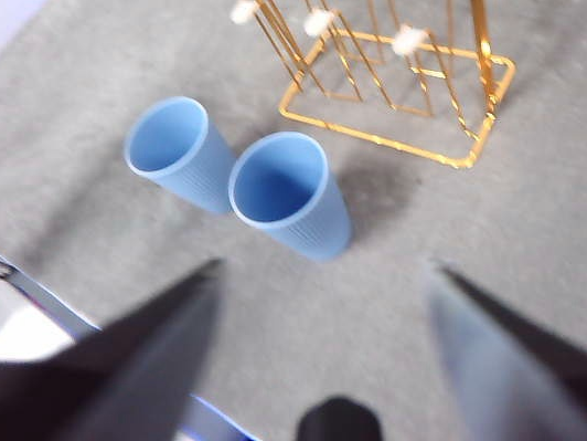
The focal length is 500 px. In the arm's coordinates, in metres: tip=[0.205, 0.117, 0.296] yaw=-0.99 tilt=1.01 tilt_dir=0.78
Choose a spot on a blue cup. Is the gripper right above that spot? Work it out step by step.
Blue cup: at (284, 189)
Where the gripper would land: (446, 428)
Offset right in the image ≈ -0.116 m
Offset up in the image ≈ 0.189 m
Image right, in the arm's axes = (cos(yaw), sin(yaw)) = (cos(-0.99), sin(-0.99)) = (0.549, -0.836)
Image up, in the arm's axes = (-sin(yaw), cos(yaw)) = (0.836, 0.549)
Move = offset right × image right + offset up × image up = -0.116 × (0.549, -0.836) + 0.189 × (0.836, 0.549) = (0.094, 0.201) m
Goal = tip + move = (0.205, 0.117) + (0.094, 0.201) = (0.299, 0.318) m
Distance to move = √(0.094² + 0.201²) = 0.222 m
Lined up (within 0.02 m)? 0.222 ≥ 0.02, so no
